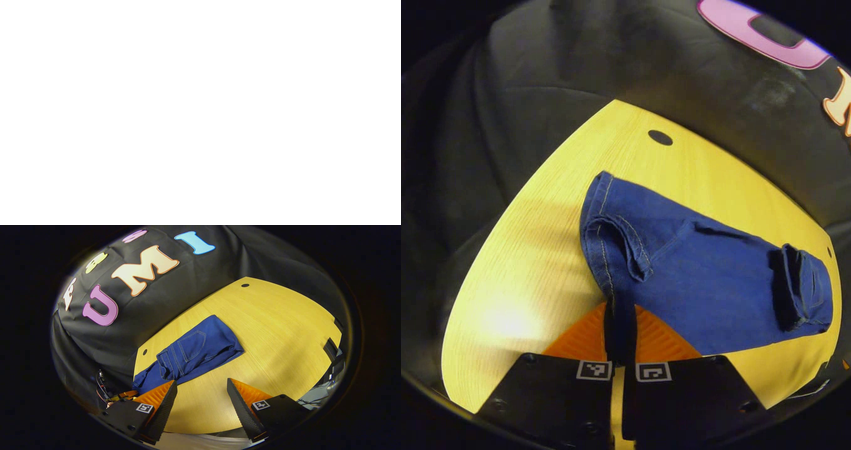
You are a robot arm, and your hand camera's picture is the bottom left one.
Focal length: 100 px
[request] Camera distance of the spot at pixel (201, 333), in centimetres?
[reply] As far as I can tell, the spot at pixel (201, 333) is 40.9cm from the camera.
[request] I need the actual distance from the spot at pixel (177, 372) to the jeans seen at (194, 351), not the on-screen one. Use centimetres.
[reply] The actual distance between the spot at pixel (177, 372) and the jeans seen at (194, 351) is close to 11.9cm.
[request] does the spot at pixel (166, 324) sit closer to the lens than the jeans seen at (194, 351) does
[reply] no
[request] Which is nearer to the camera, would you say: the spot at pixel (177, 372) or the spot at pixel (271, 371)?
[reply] The spot at pixel (177, 372) and the spot at pixel (271, 371) differ in depth, and the closer of them is the spot at pixel (271, 371).
